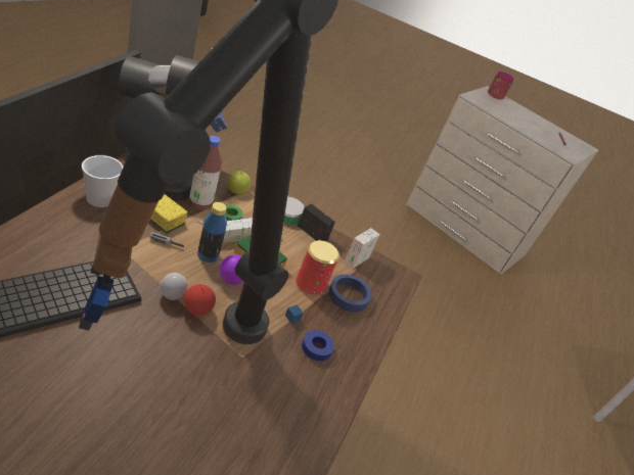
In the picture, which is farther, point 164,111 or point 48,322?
point 48,322

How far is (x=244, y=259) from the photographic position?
108.6cm

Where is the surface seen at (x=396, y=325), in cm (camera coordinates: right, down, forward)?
(18.1, 20.2, 134.7)

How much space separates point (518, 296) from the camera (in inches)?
105.72

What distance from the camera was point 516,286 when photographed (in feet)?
8.991

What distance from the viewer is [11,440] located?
0.895 m

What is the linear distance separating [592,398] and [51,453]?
2.079m

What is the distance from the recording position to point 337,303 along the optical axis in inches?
52.49

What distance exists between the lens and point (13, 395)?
950mm

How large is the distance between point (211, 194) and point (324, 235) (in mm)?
304

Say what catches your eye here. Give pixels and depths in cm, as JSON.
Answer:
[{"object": "box", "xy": [361, 247], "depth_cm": 140.9}, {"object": "sponge", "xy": [168, 215], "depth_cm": 134.1}, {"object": "can", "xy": [317, 268], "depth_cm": 128.2}]

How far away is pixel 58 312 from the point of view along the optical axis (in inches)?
42.62

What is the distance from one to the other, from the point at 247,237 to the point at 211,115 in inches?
29.57

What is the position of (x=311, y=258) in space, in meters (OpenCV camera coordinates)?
(-0.013, 0.047, 1.279)

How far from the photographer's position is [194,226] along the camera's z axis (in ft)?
4.593

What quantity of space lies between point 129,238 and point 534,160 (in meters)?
2.160

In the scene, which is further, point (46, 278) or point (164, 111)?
point (46, 278)
